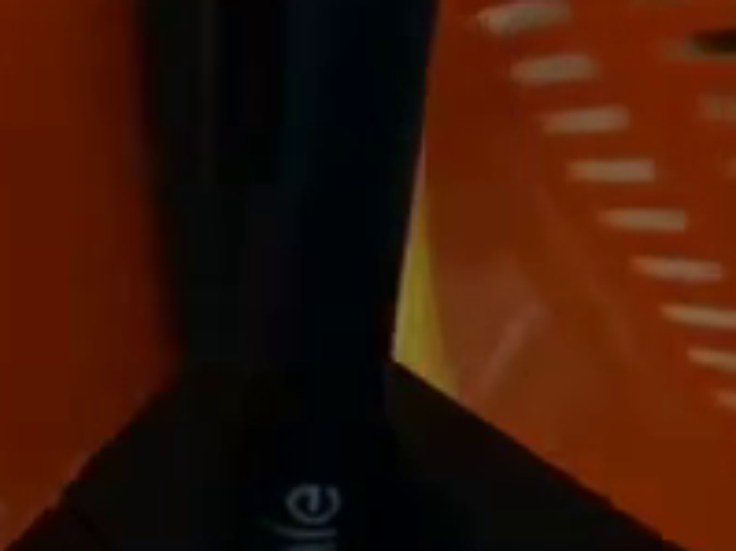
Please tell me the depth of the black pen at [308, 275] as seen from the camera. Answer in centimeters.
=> 8.2 cm
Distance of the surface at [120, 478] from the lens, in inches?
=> 3.1 in
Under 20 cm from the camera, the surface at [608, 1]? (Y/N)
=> Y
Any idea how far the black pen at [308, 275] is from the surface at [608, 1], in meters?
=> 0.057 m
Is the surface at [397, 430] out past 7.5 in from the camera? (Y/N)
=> N
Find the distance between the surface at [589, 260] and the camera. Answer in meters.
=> 0.153 m
